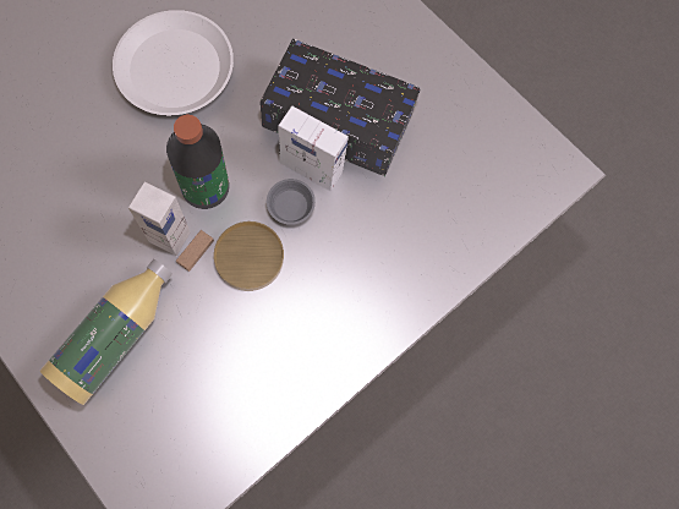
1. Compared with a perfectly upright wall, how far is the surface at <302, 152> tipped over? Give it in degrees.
0
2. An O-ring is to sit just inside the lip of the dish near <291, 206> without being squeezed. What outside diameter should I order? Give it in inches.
2.2
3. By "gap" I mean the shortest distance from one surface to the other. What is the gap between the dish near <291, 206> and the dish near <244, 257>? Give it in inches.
0.5
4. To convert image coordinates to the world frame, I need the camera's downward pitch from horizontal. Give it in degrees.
73
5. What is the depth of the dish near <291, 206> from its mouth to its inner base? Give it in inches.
0.6
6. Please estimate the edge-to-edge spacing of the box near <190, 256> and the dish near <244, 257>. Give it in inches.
0.3
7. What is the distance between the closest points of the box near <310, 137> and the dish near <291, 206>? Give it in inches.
0.5
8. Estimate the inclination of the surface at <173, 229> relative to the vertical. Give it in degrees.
0
